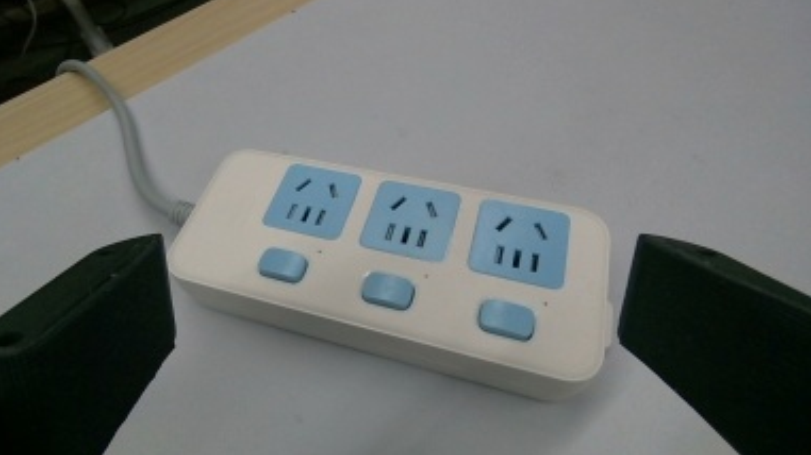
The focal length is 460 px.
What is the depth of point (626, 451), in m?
0.160
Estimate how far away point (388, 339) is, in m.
0.165
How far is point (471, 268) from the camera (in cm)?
17.0
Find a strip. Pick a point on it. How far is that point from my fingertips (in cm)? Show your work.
Where the fingertips would meet: pixel (401, 275), depth: about 11.4 cm
Strip: pixel (390, 271), depth: about 17.2 cm
Ahead = object depth - fingertip depth = 17.2 - 11.4 = 5.8 cm
Right of the fingertips: about 0.1 cm
Down from the fingertips: about 0.2 cm
Straight-line distance = sqrt(ahead^2 + right^2 + down^2) = sqrt(5.8^2 + 0.1^2 + 0.2^2) = 5.8 cm
